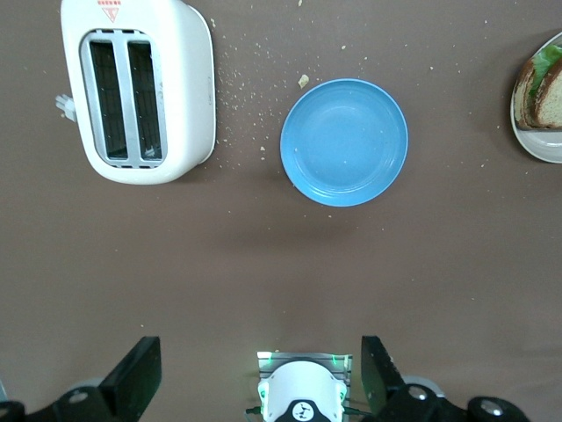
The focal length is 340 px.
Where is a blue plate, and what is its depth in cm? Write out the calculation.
Position in the image: (344, 141)
Opposite edges: (297, 189), (391, 95)
Size in pixels = sqrt((391 - 297)^2 + (189 - 95)^2) = 133 px
Physical size ≈ 19.9 cm
Depth = focal length * physical size / size in pixels = 340 * 19.9 / 133 = 50.9 cm
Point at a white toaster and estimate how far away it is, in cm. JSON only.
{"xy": [139, 86], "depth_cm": 39.8}
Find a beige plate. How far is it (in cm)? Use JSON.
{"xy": [532, 141], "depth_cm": 52.4}
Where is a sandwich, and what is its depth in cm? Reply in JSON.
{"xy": [546, 83], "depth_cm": 44.8}
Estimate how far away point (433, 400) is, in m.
0.100
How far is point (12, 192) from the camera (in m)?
0.597
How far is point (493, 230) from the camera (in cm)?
59.7
